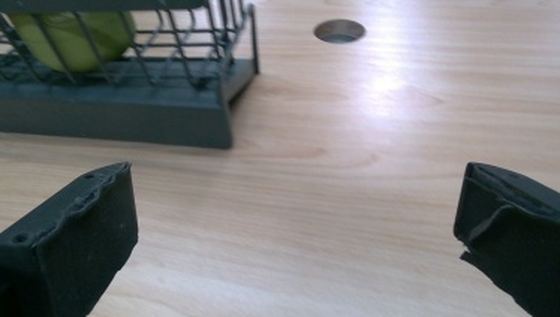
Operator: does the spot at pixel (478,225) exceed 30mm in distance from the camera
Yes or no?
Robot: yes
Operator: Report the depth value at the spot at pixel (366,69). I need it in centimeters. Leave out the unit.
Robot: 27.2
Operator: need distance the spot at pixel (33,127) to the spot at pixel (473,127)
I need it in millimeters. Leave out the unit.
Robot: 313
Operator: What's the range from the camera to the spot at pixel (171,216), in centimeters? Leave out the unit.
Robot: 18.8
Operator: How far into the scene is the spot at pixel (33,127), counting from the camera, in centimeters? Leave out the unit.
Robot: 23.5
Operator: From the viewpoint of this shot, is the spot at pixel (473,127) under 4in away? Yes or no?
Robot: no
